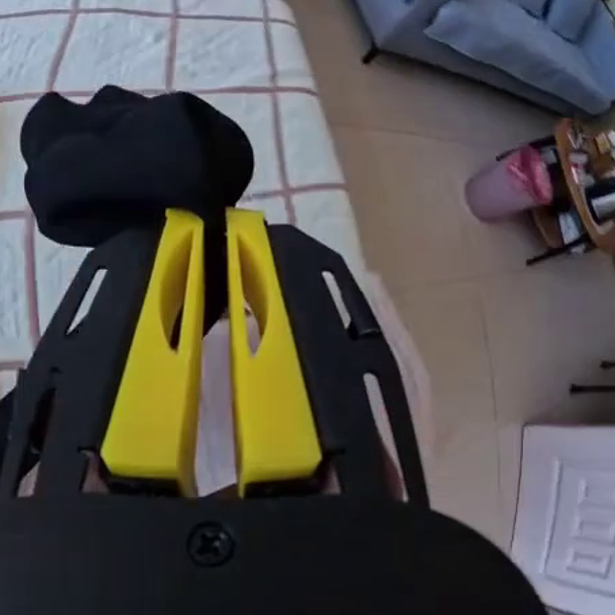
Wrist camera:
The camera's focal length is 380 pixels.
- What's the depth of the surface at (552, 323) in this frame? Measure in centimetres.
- 185.5 centimetres
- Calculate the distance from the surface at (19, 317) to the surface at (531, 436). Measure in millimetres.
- 1968 millimetres
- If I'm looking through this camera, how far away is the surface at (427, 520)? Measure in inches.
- 2.2 inches
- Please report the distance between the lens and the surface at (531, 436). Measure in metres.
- 1.615 metres
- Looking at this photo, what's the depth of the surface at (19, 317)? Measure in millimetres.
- 349 millimetres
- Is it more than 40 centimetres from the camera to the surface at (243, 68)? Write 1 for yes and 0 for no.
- 1
